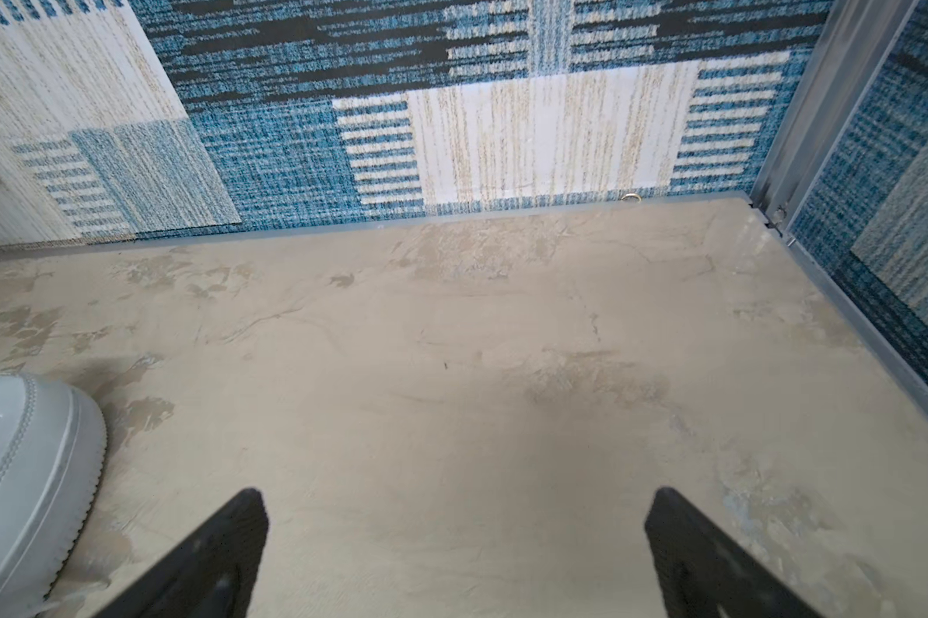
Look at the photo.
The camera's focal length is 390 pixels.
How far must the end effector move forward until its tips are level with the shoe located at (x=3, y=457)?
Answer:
0.092 m
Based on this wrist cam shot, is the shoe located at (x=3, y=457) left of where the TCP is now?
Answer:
Yes
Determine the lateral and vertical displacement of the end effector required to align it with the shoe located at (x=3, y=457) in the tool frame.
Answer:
Left by 0.243 m, down by 0.083 m
